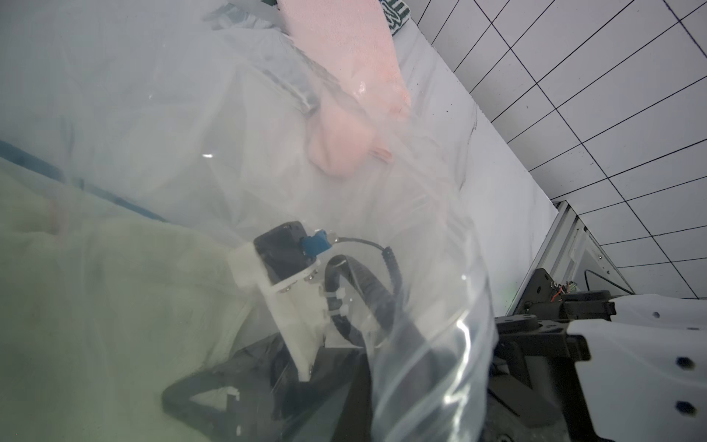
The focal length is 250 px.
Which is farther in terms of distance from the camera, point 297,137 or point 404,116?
point 404,116

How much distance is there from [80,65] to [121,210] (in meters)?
0.158

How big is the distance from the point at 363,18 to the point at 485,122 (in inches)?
11.85

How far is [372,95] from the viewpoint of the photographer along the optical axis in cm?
38.9

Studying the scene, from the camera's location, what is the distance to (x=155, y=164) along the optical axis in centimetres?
26.6

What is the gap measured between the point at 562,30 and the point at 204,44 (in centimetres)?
55.1

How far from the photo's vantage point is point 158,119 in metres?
0.278

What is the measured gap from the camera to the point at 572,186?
515mm

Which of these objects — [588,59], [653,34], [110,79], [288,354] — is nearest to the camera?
[288,354]

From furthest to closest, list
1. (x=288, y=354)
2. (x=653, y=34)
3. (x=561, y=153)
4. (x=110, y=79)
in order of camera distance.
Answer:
(x=561, y=153) → (x=653, y=34) → (x=110, y=79) → (x=288, y=354)

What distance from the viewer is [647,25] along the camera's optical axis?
349 mm

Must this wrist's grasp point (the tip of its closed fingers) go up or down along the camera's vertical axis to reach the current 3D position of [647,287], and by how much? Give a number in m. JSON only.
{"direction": "down", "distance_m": 0.080}

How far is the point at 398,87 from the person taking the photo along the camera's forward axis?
1.390 feet

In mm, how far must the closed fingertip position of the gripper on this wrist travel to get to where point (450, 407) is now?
33

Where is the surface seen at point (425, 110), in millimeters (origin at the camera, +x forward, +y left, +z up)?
(452, -114, 189)

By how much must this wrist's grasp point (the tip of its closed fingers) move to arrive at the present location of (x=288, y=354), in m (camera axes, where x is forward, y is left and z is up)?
(0.103, 0.060, -0.050)

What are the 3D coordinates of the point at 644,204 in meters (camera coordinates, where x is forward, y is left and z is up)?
(0.454, -0.518, 0.029)

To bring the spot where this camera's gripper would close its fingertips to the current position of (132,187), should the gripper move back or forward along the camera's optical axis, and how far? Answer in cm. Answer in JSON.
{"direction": "forward", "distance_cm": 15.8}

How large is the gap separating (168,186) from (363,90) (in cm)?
28.5

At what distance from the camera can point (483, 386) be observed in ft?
0.250

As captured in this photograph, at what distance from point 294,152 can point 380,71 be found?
20.5 centimetres

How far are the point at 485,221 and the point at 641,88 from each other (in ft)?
0.969

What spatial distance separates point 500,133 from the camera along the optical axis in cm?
55.5

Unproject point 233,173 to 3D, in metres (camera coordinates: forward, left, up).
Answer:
(0.294, 0.154, 0.053)

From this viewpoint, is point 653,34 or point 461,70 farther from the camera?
point 461,70

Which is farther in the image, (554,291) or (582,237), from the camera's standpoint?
(582,237)

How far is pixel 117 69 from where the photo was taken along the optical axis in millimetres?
275
